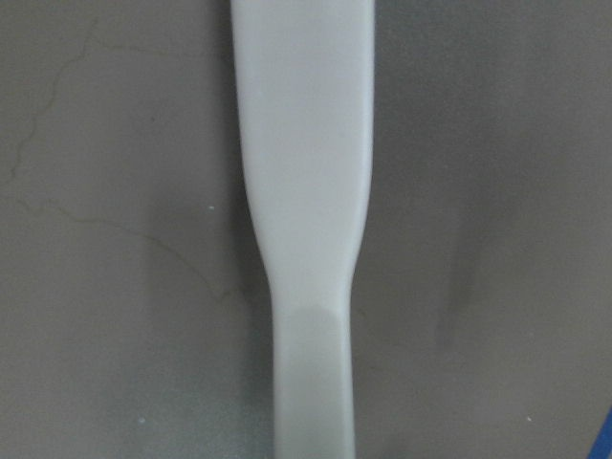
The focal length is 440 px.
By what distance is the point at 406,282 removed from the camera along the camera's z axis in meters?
0.191

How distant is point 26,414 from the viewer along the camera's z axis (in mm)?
197

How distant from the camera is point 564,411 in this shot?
0.206m

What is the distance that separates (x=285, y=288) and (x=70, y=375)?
0.384 feet

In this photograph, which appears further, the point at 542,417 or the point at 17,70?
the point at 542,417

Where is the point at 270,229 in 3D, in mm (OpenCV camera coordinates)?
(-12, 0, 143)

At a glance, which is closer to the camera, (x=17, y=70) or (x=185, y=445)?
(x=17, y=70)

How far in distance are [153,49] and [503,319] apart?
184mm

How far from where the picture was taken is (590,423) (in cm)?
20.7

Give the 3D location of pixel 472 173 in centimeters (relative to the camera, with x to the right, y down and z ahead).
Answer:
(6.8, -2.2, 18.2)

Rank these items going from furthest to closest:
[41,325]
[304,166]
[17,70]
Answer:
[41,325], [17,70], [304,166]

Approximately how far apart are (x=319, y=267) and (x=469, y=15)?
0.114 meters

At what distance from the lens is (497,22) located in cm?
17.0

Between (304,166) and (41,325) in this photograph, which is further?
(41,325)

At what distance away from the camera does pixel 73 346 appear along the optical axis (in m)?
0.191

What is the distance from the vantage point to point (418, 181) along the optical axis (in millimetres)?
182

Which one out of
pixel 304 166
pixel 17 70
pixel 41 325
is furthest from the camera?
pixel 41 325

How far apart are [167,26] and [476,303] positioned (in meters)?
0.169

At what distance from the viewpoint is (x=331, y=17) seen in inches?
5.17

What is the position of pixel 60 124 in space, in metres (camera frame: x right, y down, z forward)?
(-0.096, -0.040, 0.172)

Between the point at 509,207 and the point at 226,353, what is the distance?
0.447ft

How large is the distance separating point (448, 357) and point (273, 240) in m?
0.107

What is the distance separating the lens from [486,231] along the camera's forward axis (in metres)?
0.187
